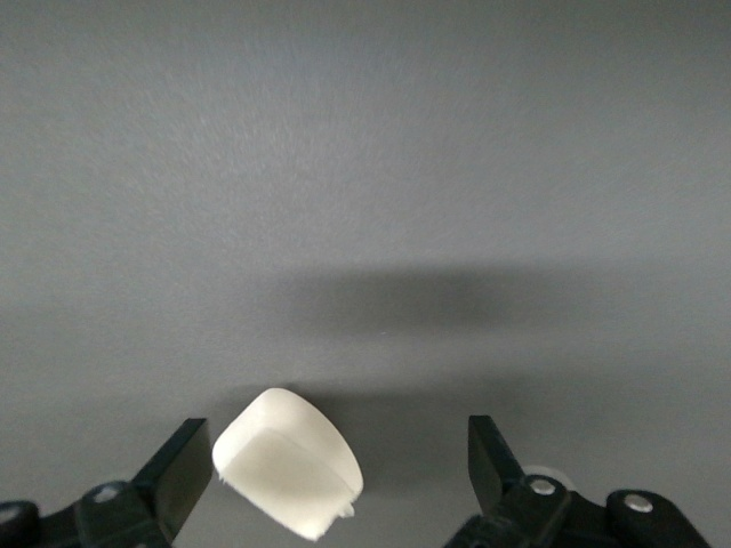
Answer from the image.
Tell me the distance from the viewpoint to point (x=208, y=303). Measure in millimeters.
214mm from the camera.

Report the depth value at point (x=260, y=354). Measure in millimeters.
The camera is 218mm from point (x=260, y=354).

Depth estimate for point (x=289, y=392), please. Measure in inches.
8.5in, roughly.

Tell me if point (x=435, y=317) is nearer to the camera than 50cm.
Yes

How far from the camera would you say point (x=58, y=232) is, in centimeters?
That's 20.8cm.

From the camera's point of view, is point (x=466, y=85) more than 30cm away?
No

